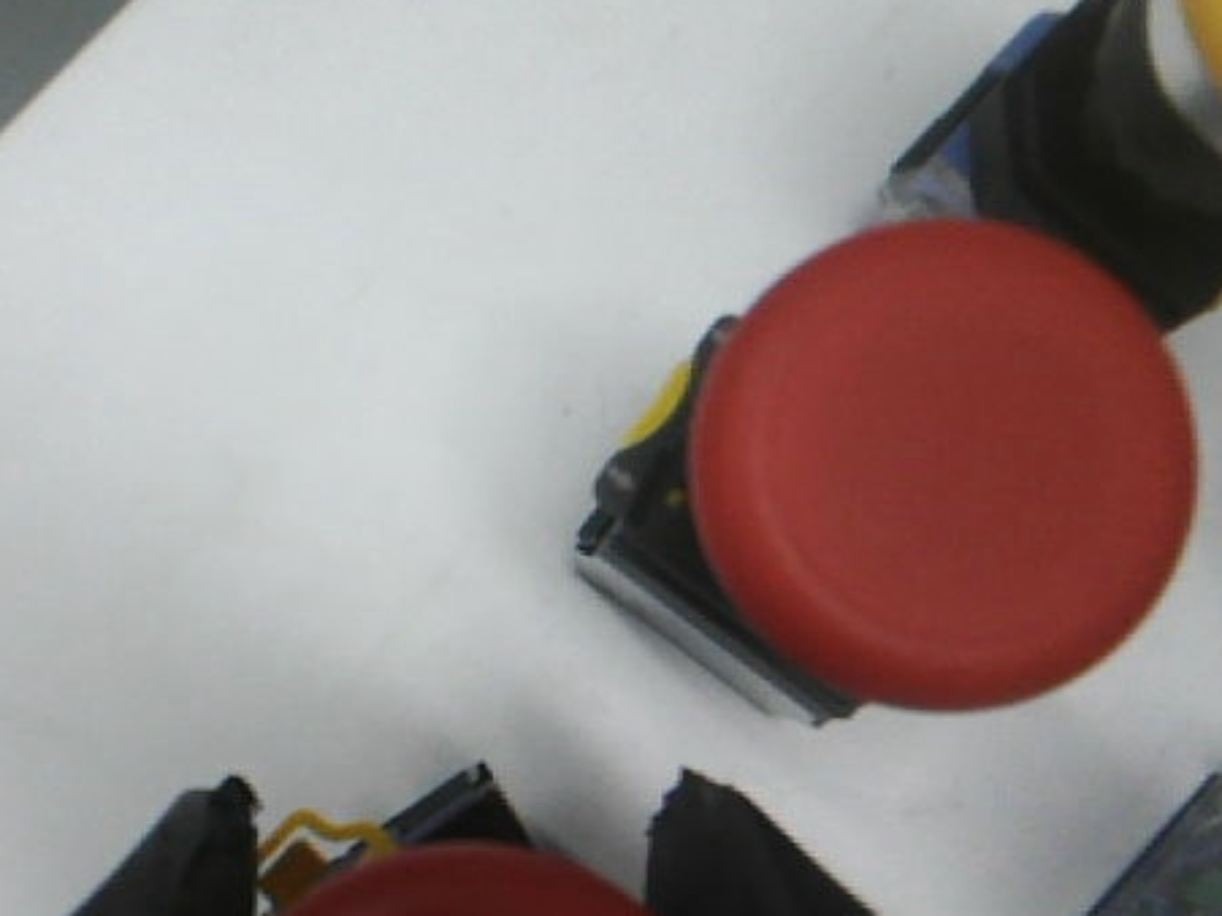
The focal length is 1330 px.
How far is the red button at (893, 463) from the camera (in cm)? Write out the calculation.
Real size ≈ 3.8 cm
Edge pixels: (692, 463), (1193, 463)
Size in pixels = 1193 - 692 = 501 px
Distance = focal length * real size / size in pixels = 1330 * 3.8 / 501 = 10.1 cm
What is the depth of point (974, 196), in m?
0.155
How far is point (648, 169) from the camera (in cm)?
18.0
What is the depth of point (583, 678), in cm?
17.5
